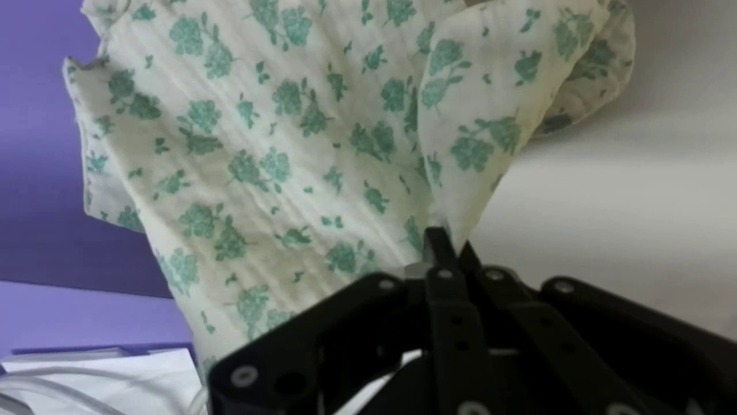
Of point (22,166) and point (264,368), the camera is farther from point (22,166).
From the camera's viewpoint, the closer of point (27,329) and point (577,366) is point (577,366).
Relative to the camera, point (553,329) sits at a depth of 3.8 inches.
